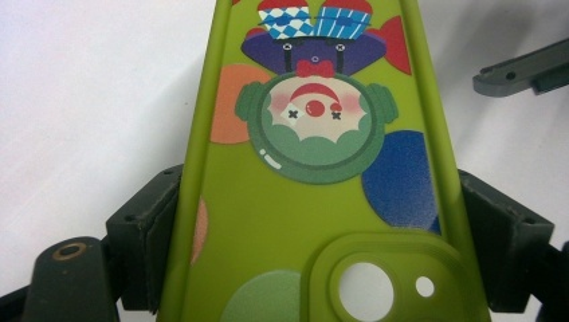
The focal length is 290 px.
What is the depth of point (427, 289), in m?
0.060
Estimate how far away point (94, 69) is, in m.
0.174
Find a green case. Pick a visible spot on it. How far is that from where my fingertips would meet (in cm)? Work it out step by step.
Where the fingertips would meet: pixel (309, 180), depth ~ 11.4 cm
Green case: pixel (321, 236), depth ~ 6.6 cm
Ahead = object depth - fingertip depth = 6.6 - 11.4 = -4.8 cm
Right of the fingertips ~ -0.1 cm
Down from the fingertips ~ 1.0 cm
Straight-line distance = sqrt(ahead**2 + right**2 + down**2) = sqrt((-4.8)**2 + (-0.1)**2 + 1.0**2) = 4.9 cm
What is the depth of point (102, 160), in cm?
15.5
